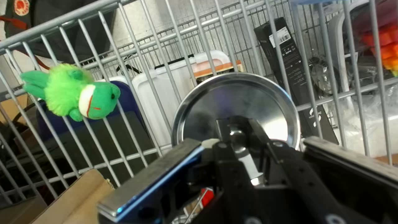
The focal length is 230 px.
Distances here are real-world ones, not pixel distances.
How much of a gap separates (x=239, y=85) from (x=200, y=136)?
0.054m

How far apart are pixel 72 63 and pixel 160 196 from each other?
939 millimetres

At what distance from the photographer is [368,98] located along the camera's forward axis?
2.257 ft

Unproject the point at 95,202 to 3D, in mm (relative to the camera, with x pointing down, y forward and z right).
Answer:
(94, 238, -108)

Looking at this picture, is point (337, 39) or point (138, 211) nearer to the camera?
point (138, 211)

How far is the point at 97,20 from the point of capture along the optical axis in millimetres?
835

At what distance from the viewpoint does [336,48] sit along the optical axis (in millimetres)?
655

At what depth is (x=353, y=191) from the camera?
4.08 inches

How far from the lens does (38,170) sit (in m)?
0.264

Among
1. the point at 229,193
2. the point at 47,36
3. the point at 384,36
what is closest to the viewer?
the point at 229,193

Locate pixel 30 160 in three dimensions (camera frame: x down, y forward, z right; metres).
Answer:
(0.058, 0.273, -0.202)

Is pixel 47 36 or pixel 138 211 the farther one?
pixel 47 36

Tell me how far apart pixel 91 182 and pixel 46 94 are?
0.098 m

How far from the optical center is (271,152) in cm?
12.3

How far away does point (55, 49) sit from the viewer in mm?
816

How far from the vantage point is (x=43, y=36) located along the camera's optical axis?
221 millimetres

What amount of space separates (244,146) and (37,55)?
98.4 centimetres

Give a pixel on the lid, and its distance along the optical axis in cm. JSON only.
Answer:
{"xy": [202, 109], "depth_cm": 19.2}
